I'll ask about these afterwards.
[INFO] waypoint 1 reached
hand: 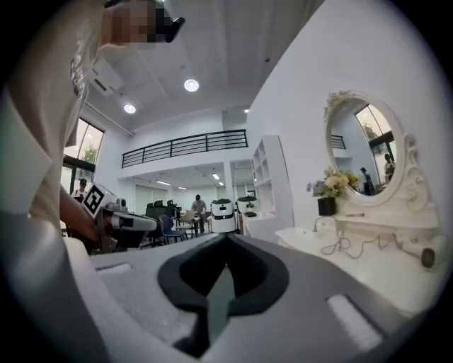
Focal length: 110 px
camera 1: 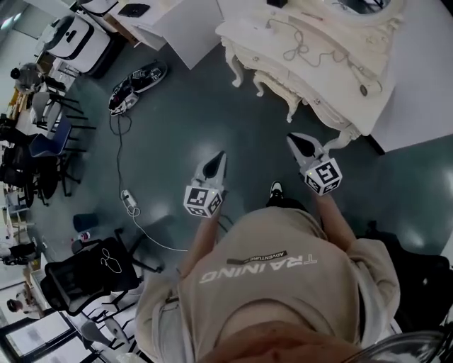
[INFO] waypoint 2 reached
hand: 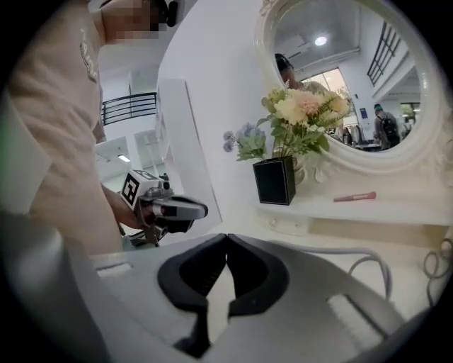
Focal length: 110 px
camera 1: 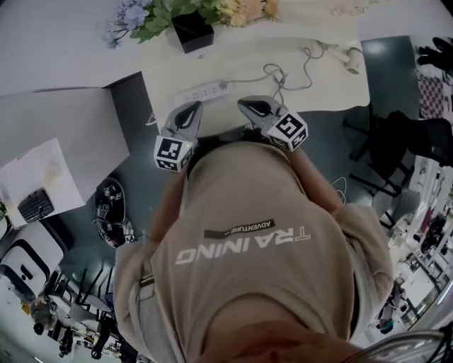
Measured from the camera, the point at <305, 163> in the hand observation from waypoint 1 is 3.3 feet away.
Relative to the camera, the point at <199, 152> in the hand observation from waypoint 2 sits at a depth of 3.1 feet.
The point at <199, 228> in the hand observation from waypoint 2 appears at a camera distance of 3.1 feet.
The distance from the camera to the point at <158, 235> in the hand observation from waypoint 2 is 0.6 feet.
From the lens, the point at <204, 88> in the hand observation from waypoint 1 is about 12.2 feet away.
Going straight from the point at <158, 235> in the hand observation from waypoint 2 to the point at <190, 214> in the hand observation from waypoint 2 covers 0.3 feet.
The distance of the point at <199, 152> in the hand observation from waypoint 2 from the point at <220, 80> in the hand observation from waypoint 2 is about 1.9 feet.
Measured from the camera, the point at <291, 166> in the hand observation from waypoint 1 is 4.3 feet away.
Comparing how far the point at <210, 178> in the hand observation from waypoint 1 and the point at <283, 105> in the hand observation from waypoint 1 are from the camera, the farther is the point at <210, 178> in the hand observation from waypoint 1.
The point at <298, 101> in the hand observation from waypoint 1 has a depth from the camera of 2.8 feet.
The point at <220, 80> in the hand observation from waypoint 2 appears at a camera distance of 1.6 feet.
